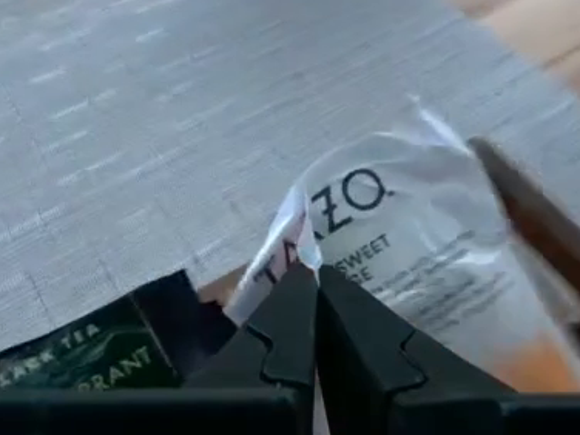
farther object (point (x=377, y=162) | point (x=156, y=269)):
point (x=156, y=269)
point (x=432, y=218) camera depth:
11.8 cm
point (x=497, y=142) depth:
23.2 cm
lens-to-point (x=168, y=121) distance:
22.9 cm
depth reading for point (x=477, y=423):
4.2 cm
point (x=386, y=363) observed depth:
6.7 cm
Distance (point (x=377, y=162), point (x=168, y=121)):
13.7 cm
